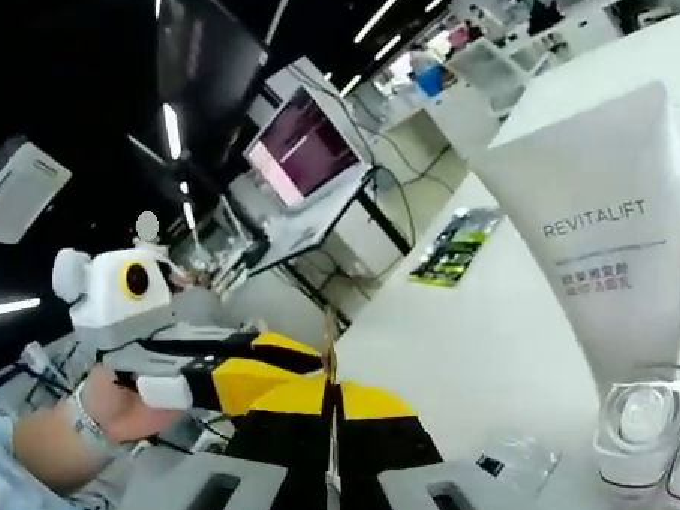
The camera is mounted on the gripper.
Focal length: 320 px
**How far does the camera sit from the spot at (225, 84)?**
The spot at (225, 84) sits about 0.605 m away.

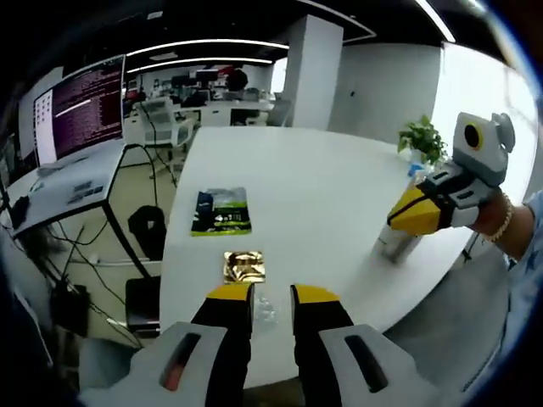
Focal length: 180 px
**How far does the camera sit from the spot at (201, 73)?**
The spot at (201, 73) sits about 3.587 m away.

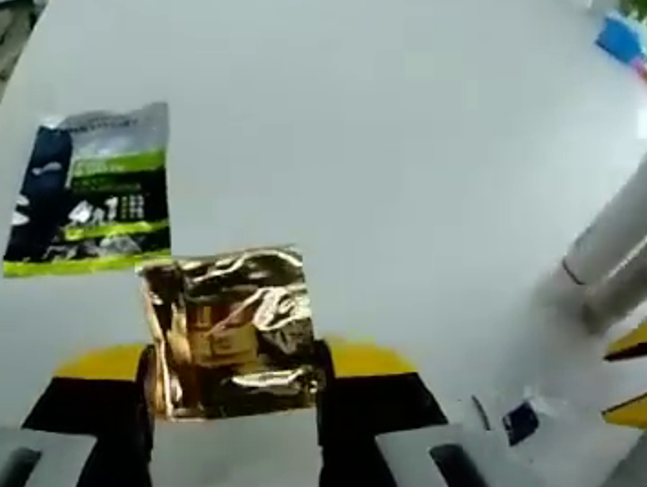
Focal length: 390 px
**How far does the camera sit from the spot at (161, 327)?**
The spot at (161, 327) sits about 0.124 m away.

